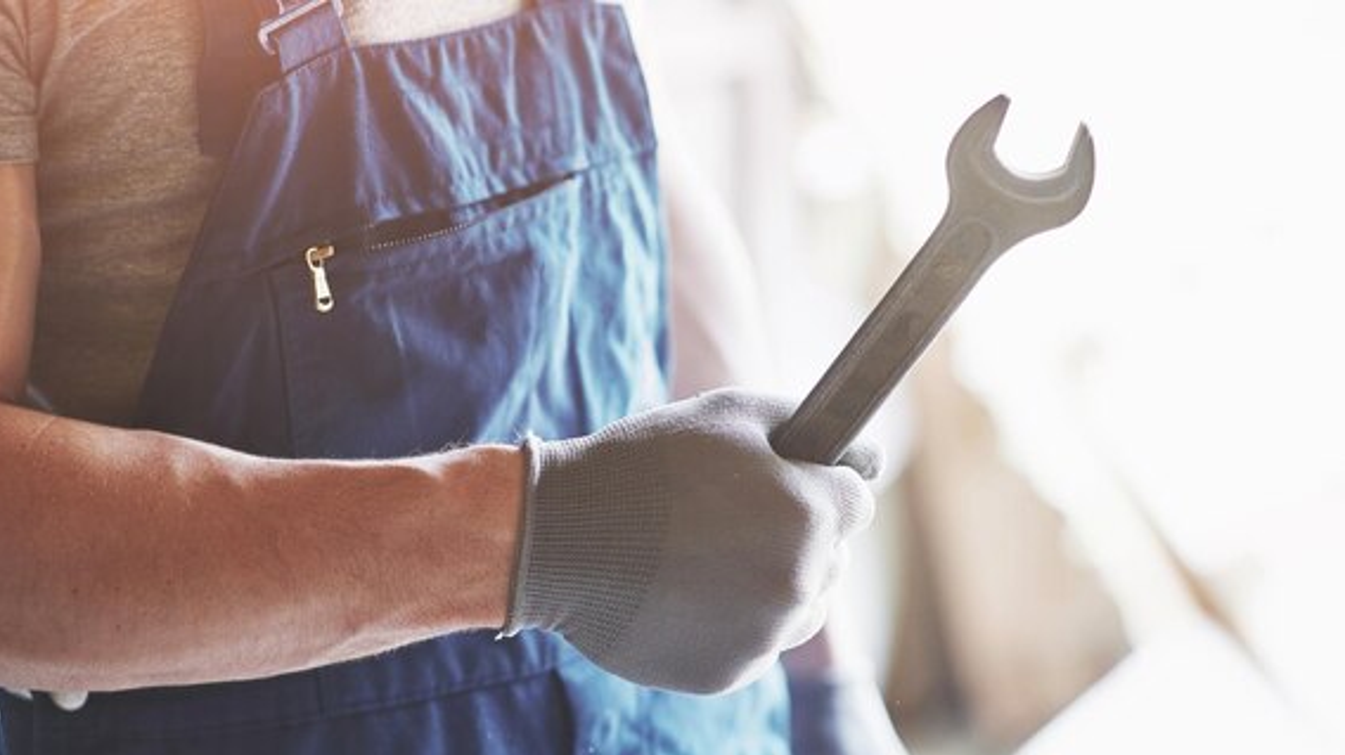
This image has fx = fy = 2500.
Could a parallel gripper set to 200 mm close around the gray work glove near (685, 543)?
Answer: yep
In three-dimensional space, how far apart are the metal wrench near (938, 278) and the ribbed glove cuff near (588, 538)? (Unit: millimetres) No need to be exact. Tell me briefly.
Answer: About 178 mm apart.
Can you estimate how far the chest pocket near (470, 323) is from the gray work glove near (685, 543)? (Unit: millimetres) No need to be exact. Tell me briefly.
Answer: Approximately 154 mm.
